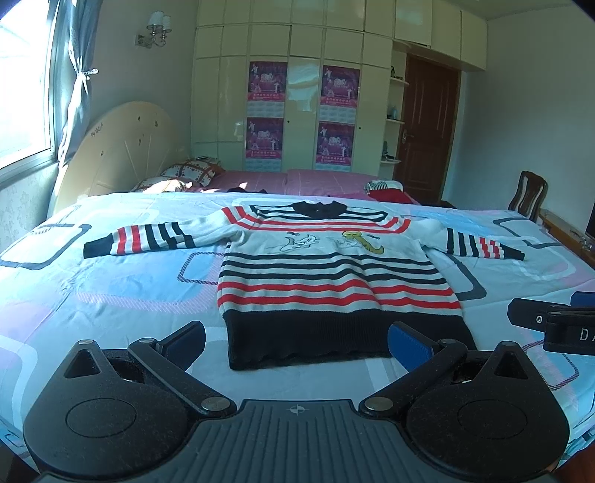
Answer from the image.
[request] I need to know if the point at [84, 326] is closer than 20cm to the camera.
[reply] Nope
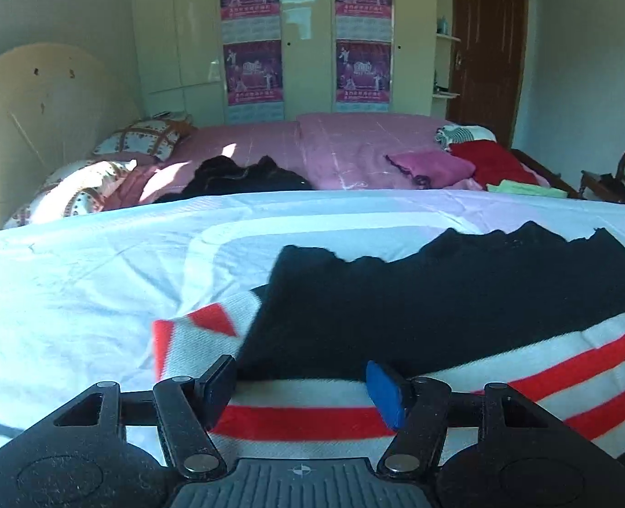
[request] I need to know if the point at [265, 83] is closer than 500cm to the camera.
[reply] Yep
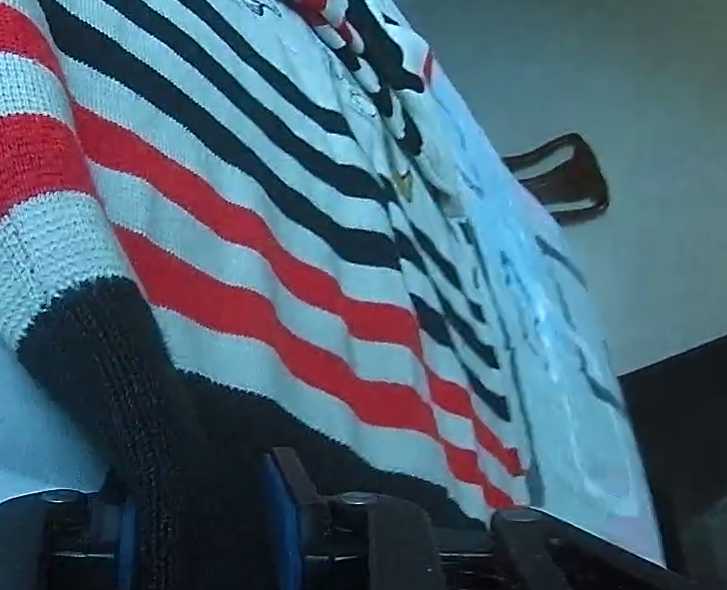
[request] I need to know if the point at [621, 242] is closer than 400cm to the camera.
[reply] Yep
